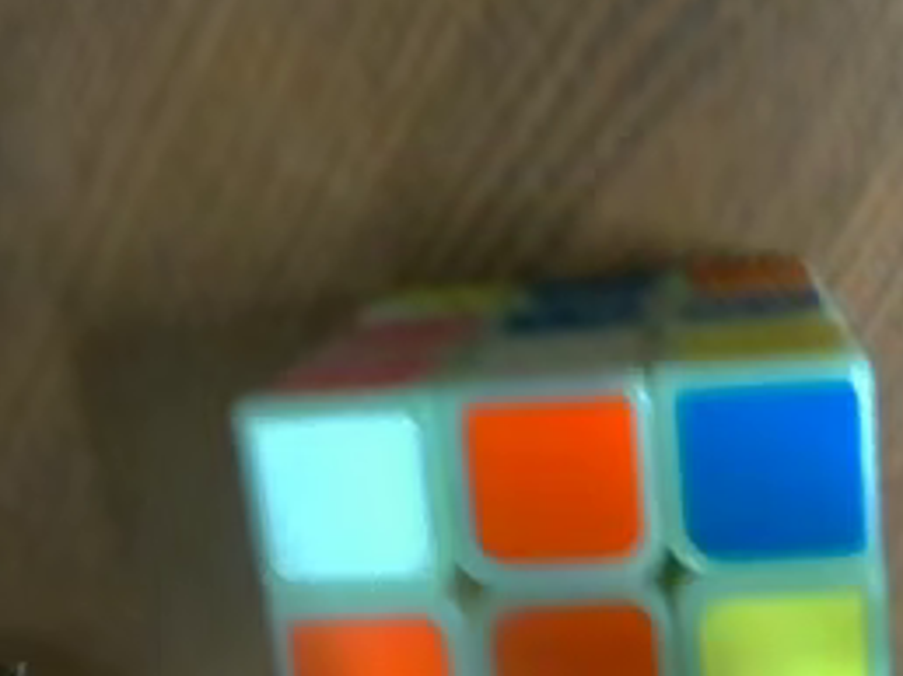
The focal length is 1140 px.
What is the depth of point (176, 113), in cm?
15.1
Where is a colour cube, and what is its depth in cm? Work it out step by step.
Pixel: (561, 460)
Opposite edges: (275, 621), (883, 587)
Size in pixels = sqrt((883 - 275)^2 + (621 - 587)^2) = 609 px
True size: about 5.6 cm
Distance = focal length * true size / size in pixels = 1140 * 5.6 / 609 = 10.5 cm
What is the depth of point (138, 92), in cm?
15.1
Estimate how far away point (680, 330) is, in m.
0.113
